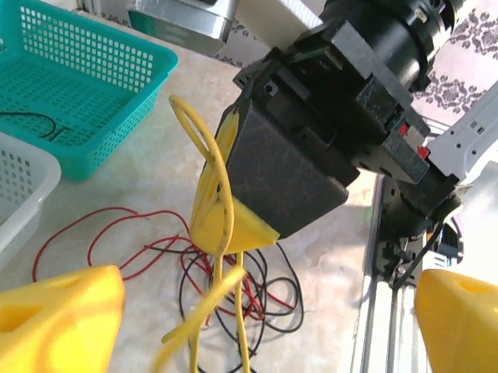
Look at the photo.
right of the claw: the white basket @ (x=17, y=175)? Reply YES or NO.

NO

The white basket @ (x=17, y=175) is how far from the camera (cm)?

42.5 centimetres

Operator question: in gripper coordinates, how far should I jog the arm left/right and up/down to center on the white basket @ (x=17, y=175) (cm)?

29.5 centimetres to the left, 13.8 centimetres down

